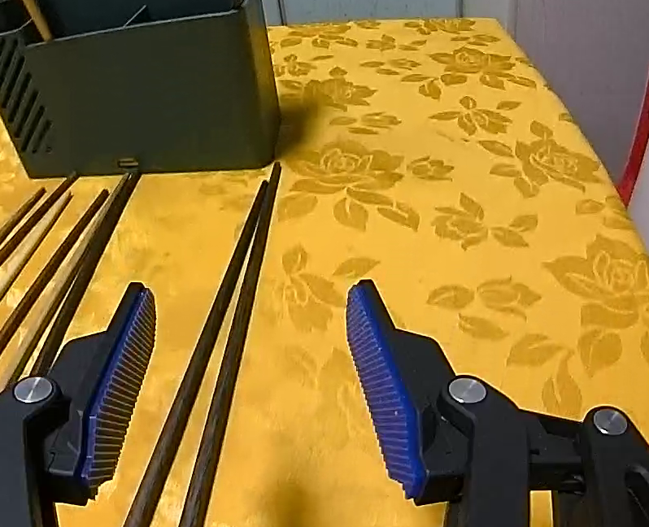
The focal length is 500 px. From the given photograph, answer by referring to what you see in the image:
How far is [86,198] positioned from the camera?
0.327 metres

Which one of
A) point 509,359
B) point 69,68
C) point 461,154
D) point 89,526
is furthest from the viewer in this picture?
point 461,154

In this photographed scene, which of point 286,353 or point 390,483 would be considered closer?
point 390,483

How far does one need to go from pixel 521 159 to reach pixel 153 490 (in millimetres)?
291

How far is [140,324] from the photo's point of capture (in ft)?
0.350

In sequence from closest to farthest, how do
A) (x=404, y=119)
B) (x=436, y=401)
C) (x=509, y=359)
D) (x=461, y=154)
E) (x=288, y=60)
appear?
(x=436, y=401) < (x=509, y=359) < (x=461, y=154) < (x=404, y=119) < (x=288, y=60)

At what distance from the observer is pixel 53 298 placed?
25.4cm

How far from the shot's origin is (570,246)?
0.259m

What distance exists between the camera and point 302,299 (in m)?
0.252

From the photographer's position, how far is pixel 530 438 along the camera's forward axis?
80 millimetres

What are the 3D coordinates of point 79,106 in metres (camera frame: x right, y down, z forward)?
(-0.167, -0.104, 0.300)

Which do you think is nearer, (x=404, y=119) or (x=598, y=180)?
(x=598, y=180)

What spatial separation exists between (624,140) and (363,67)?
0.690 meters

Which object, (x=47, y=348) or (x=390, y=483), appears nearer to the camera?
(x=390, y=483)

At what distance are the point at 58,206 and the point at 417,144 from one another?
0.259 m

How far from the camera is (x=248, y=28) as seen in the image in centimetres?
26.8

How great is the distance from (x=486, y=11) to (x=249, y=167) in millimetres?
681

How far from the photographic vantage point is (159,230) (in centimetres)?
29.6

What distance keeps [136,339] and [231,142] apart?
0.779 feet

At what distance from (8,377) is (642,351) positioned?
1.020 feet

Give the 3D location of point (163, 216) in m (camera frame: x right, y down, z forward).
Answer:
(-0.102, -0.028, 0.306)

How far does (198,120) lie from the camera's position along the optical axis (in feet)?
1.011

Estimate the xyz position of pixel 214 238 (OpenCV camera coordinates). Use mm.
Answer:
(-64, -14, 289)
